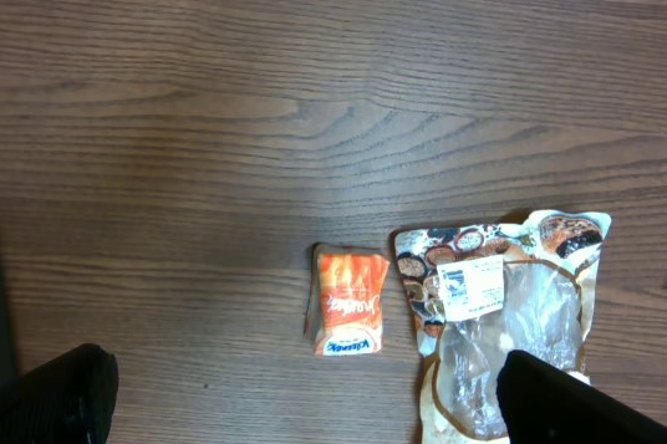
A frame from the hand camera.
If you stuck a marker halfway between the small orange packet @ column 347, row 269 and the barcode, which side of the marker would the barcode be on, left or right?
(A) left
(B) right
(B) right

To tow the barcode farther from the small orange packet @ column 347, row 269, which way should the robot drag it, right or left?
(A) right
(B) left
(A) right

